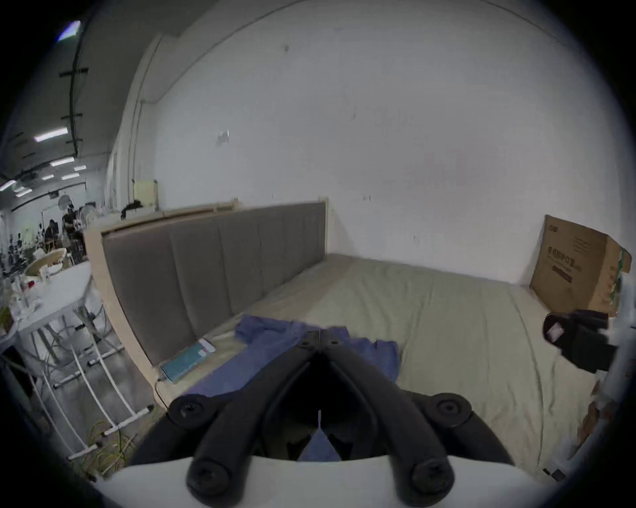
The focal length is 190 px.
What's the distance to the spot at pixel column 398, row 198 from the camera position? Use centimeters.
102.0 cm
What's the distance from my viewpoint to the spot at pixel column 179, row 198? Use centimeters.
204.9 cm
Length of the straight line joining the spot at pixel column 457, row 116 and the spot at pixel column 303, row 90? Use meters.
1.055 m
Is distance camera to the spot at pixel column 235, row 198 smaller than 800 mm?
No
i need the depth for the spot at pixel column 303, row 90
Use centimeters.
102.9 cm
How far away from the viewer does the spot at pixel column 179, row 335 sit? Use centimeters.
39.0 cm
